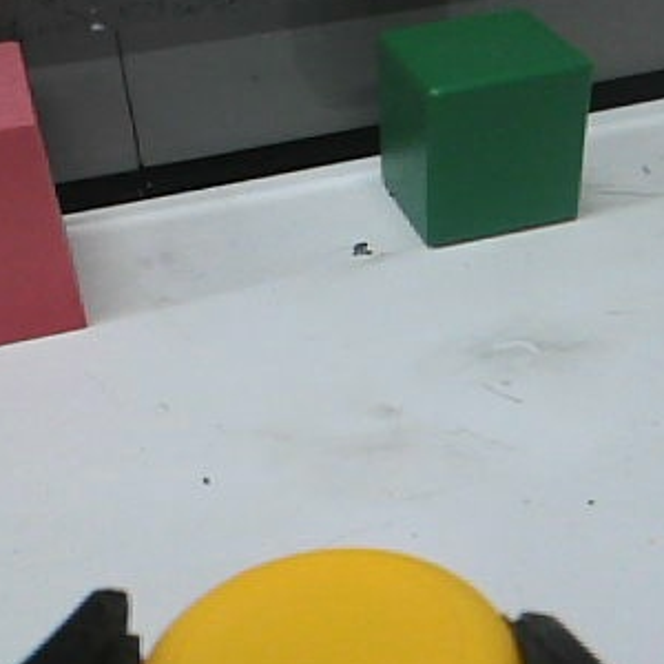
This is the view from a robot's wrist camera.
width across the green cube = 62 mm.
